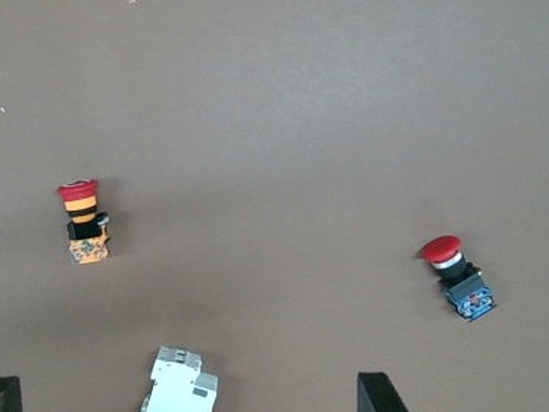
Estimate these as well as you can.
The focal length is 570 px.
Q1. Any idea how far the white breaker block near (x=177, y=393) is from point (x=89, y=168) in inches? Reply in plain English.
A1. ~9.3 inches

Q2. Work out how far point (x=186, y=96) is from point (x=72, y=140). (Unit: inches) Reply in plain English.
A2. I'd say 4.8 inches.

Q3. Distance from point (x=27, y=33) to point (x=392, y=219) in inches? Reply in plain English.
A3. Just about 15.9 inches.

